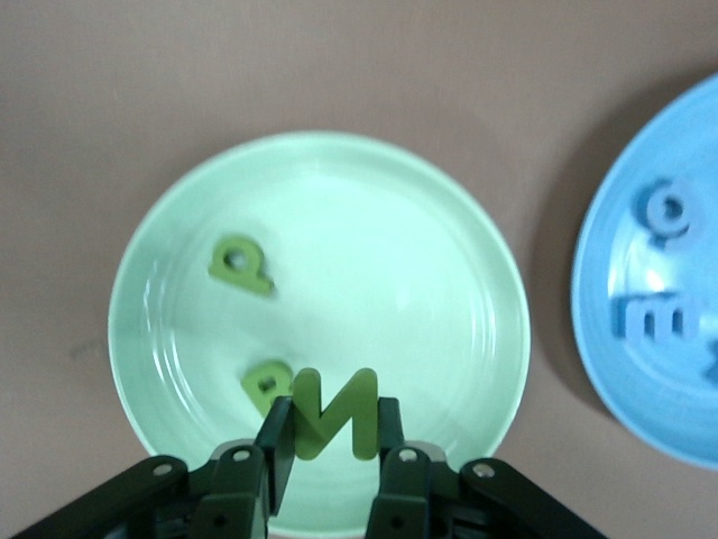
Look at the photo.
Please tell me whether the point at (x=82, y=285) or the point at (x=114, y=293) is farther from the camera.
It's the point at (x=82, y=285).

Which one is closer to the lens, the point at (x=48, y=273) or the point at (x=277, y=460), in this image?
The closer one is the point at (x=277, y=460).

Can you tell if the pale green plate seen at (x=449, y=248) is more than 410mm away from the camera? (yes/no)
No

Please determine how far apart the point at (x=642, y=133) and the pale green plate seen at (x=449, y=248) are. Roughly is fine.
roughly 99mm

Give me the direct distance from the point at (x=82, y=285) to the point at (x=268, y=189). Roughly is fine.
Approximately 114mm.

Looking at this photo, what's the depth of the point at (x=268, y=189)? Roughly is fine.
It's about 205mm away.

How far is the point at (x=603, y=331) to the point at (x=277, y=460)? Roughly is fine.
~175mm

